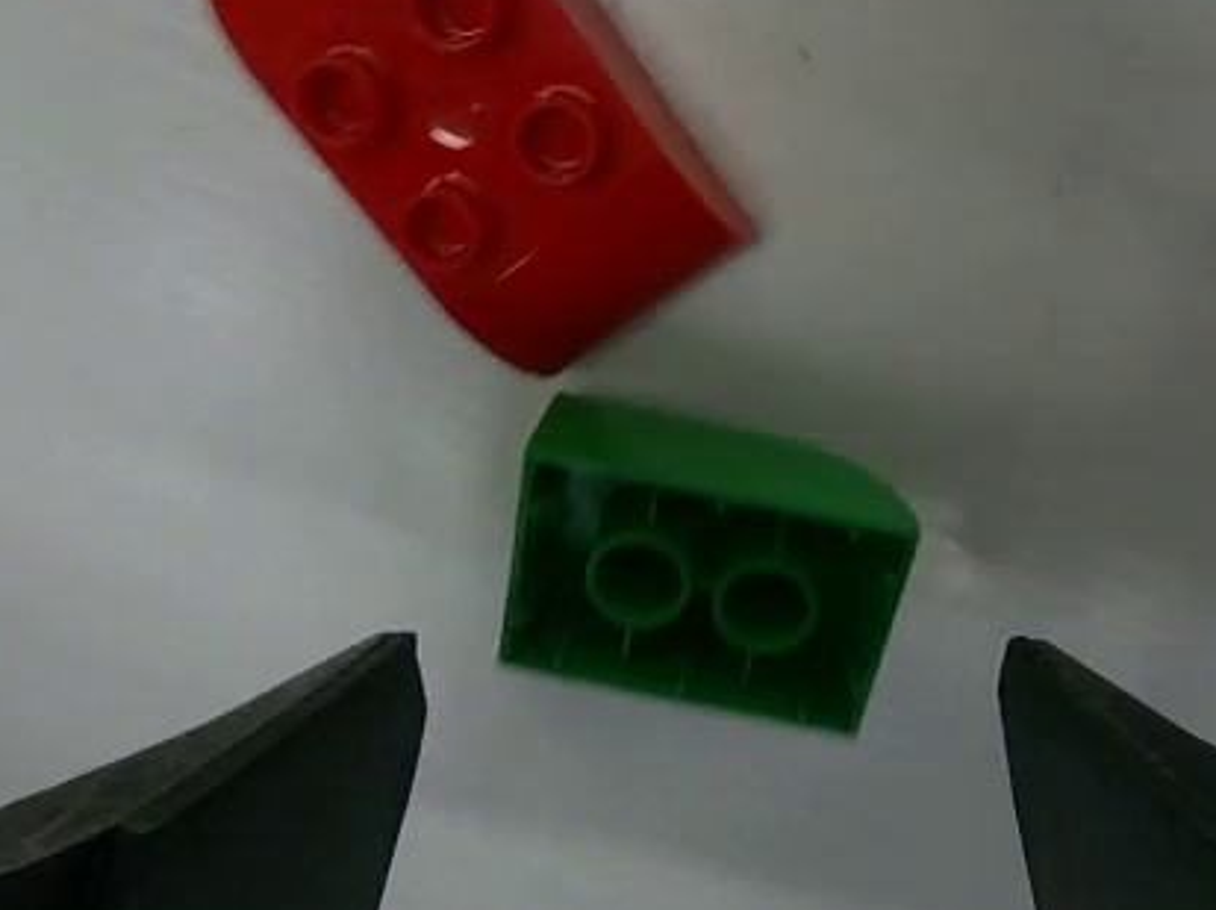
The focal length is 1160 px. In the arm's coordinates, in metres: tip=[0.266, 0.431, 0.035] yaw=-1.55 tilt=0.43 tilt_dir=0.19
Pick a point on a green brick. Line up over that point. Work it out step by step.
Green brick: at (699, 563)
Going straight down, the gripper lands at: (707, 667)
Error right in the image ≈ -0.001 m
Error up in the image ≈ 0.015 m
Image right, in the arm's axes = (cos(yaw), sin(yaw)) = (cos(-1.55), sin(-1.55)) = (0.021, -1.000)
Image up, in the arm's axes = (-sin(yaw), cos(yaw)) = (1.000, 0.021)
Move = error right × image right + error up × image up = -0.001 × (0.021, -1.000) + 0.015 × (1.000, 0.021) = (0.015, 0.001) m
New position = tip + move = (0.266, 0.431) + (0.015, 0.001) = (0.281, 0.432) m
Distance to move = √(0.015² + 0.001²) = 0.015 m
Lined up to begin with (within 0.02 m)? 0.015 < 0.02, so yes
